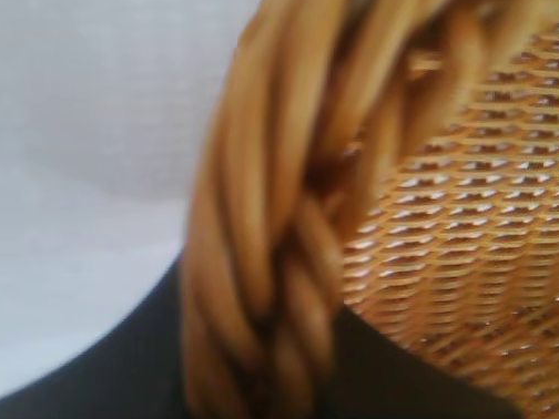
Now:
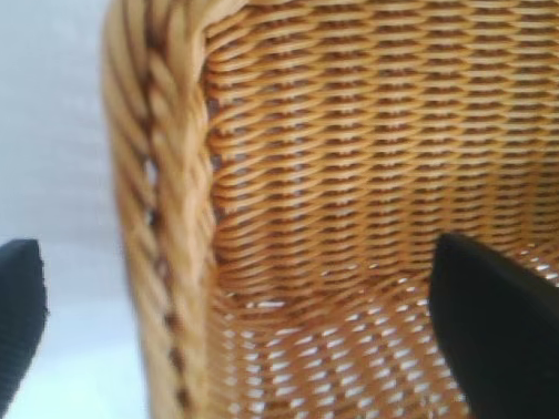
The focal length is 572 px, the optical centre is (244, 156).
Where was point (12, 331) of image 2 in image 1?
on the gripper
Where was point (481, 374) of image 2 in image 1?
on the gripper
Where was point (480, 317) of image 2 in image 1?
on the gripper
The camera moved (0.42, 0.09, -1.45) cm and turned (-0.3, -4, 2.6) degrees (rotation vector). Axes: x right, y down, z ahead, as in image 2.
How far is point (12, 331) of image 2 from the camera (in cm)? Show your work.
Match in image 1: it moves with the camera, so can't triangulate
Depth: about 10.9 cm
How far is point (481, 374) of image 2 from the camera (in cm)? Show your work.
Match in image 1: it moves with the camera, so can't triangulate
Depth: about 10.4 cm
